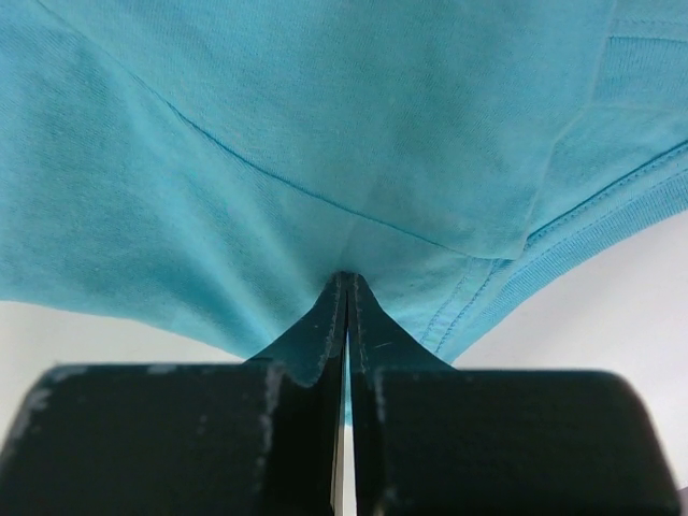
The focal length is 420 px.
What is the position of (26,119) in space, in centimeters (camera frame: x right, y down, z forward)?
(-8.5, -3.7, 10.9)

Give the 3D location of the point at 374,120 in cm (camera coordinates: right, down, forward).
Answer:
(0.7, -3.8, 11.4)

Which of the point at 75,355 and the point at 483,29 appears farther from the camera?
the point at 75,355

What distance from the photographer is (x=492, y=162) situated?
121mm

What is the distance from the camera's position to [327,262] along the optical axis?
144mm

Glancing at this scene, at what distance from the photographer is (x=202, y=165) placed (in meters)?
0.12

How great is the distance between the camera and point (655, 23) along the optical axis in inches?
3.83

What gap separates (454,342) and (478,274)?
0.116 ft

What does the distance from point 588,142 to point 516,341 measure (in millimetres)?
91

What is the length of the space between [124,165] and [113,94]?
2.1 centimetres

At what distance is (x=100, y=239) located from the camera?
0.439 ft

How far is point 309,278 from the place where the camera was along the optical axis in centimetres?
15.0

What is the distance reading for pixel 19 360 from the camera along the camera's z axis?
181 mm

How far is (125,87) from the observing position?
108 mm

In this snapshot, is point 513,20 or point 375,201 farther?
point 375,201

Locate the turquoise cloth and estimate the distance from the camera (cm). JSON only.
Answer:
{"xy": [323, 129], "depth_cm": 11.5}

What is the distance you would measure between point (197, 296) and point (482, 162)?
10.7 cm
